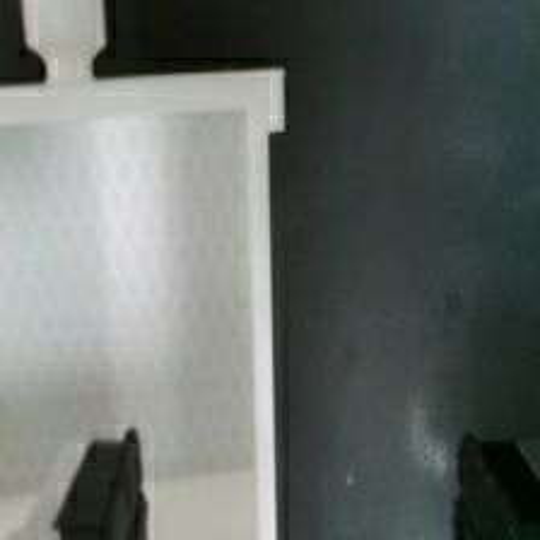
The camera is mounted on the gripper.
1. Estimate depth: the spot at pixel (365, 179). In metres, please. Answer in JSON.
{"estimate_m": 0.135}
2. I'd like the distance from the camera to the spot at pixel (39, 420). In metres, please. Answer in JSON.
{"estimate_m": 0.139}
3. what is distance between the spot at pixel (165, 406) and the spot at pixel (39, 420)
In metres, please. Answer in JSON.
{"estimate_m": 0.045}
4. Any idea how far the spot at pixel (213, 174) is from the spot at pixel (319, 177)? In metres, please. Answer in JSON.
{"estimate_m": 0.037}
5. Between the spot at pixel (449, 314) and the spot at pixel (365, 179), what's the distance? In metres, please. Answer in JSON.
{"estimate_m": 0.044}
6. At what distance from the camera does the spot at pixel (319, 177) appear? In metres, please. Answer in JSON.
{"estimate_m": 0.134}
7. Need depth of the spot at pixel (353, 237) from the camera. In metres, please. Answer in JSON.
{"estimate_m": 0.137}
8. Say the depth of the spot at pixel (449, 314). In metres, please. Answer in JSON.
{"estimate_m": 0.144}
